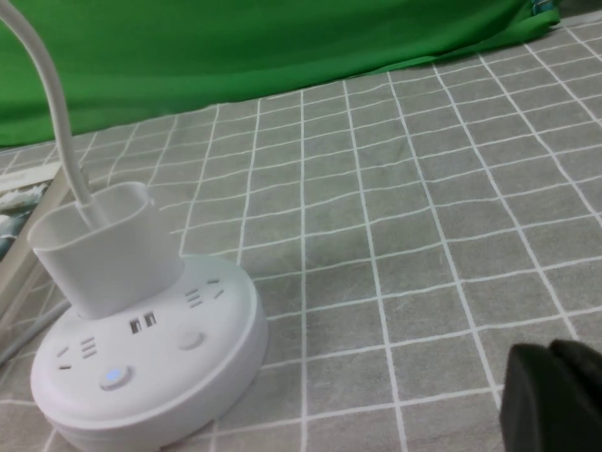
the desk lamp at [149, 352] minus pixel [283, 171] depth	-18.5 centimetres
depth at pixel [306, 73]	63.5 centimetres
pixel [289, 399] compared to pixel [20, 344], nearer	Pixel [289, 399]
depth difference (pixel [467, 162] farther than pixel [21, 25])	16.6 centimetres
